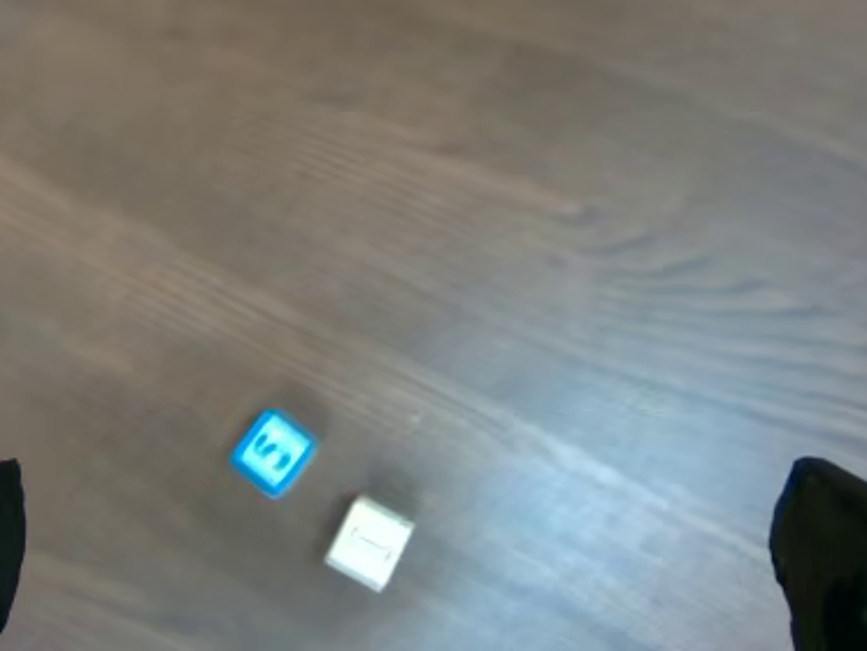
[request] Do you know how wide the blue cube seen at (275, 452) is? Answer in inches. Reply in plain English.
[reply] The blue cube seen at (275, 452) measures 1.2 in across.
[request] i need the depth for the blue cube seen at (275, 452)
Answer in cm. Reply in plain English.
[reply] The blue cube seen at (275, 452) lies at roughly 35.7 cm from the camera.
